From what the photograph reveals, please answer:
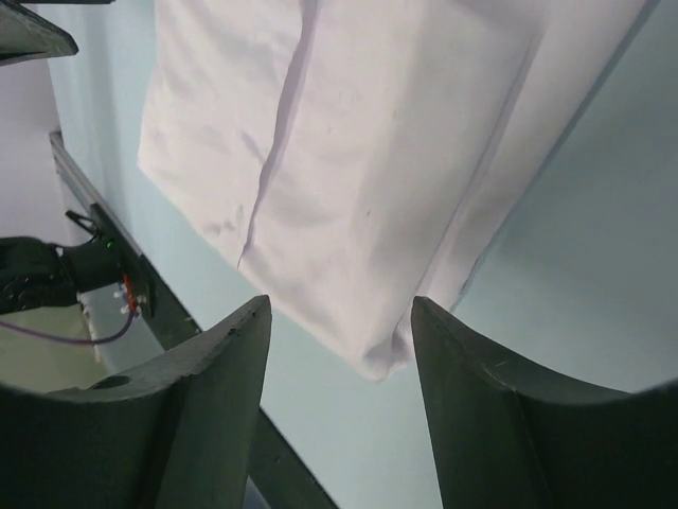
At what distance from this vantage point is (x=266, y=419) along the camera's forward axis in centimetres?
38.5

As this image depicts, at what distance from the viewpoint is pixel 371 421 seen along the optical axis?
0.26 m

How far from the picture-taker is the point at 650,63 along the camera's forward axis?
0.372 feet

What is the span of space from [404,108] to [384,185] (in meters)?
0.03

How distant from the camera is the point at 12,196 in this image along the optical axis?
71.1 centimetres

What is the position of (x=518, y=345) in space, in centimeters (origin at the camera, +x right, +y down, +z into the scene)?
(7.2, 3.6, 17.0)

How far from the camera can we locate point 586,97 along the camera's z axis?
0.415ft

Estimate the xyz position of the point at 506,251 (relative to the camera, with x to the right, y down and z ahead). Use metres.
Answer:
(0.064, -0.002, 0.163)

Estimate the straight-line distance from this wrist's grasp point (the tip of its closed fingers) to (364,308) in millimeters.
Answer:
57

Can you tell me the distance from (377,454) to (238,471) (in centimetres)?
18.6

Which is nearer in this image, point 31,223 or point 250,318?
point 250,318

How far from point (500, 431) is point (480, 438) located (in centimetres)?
1.2

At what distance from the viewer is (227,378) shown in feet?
0.31

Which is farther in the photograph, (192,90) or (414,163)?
(192,90)

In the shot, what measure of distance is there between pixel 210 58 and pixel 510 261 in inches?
7.71

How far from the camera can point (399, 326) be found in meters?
0.20

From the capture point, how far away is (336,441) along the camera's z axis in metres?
0.30

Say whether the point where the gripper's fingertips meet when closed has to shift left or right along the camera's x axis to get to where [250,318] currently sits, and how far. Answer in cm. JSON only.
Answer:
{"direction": "left", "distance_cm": 2.5}

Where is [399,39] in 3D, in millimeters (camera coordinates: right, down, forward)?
(21, -80, 151)

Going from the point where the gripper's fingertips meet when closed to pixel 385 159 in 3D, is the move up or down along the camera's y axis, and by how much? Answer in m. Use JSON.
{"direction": "up", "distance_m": 0.058}

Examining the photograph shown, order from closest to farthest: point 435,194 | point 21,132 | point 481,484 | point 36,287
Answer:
point 481,484 < point 435,194 < point 36,287 < point 21,132

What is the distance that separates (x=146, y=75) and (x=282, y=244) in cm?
24.0

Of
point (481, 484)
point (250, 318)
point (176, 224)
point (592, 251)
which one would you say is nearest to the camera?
point (481, 484)

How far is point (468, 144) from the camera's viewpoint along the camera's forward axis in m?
0.15

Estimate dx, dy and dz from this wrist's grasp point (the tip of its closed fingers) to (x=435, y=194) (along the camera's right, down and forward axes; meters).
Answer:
(0.037, -0.041, 0.013)

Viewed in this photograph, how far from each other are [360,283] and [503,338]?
70 mm

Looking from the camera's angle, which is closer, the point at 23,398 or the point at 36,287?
the point at 23,398
